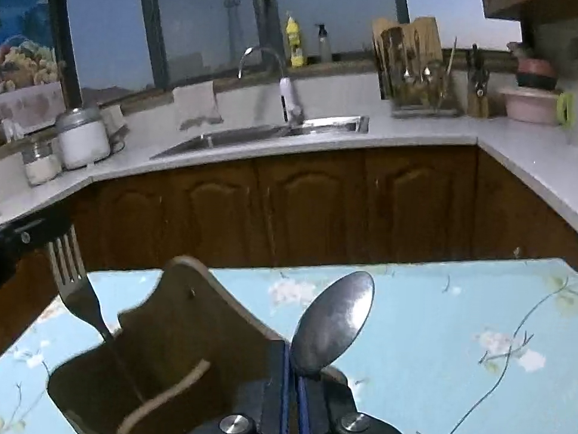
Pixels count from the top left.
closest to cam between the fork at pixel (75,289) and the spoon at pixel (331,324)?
The spoon.
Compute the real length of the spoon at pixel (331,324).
I make the spoon at pixel (331,324) about 3.9 centimetres.
